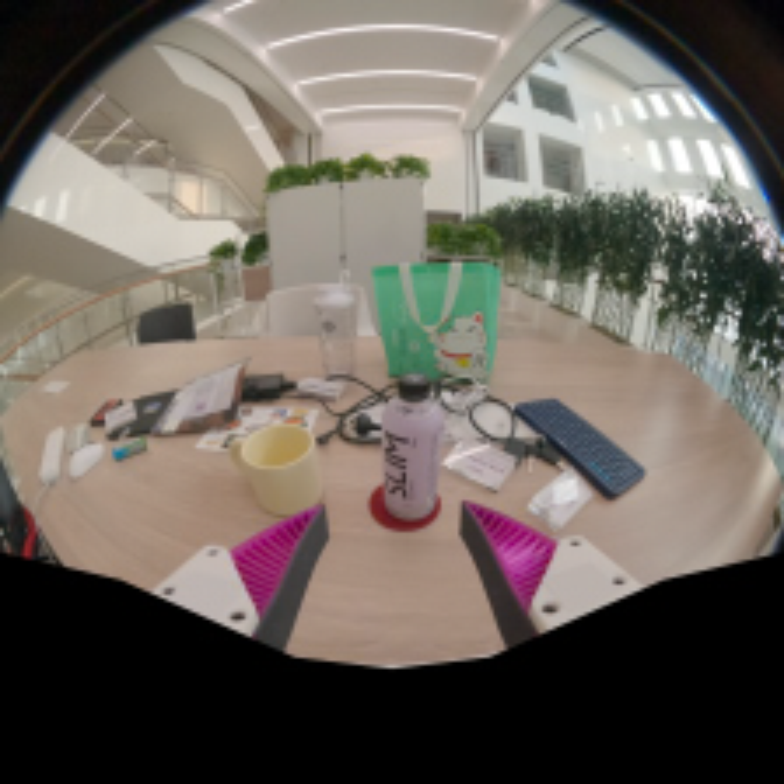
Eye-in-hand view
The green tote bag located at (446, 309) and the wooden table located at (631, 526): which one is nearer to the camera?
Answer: The wooden table
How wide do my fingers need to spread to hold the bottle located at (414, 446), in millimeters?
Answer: About 54 millimeters
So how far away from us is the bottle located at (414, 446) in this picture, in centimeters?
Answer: About 29.9 centimeters
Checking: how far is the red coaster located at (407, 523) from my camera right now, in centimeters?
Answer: About 34.1 centimeters
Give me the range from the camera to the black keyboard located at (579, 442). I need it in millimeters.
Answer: About 450 millimeters
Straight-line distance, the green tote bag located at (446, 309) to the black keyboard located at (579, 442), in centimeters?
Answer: About 36.1 centimeters
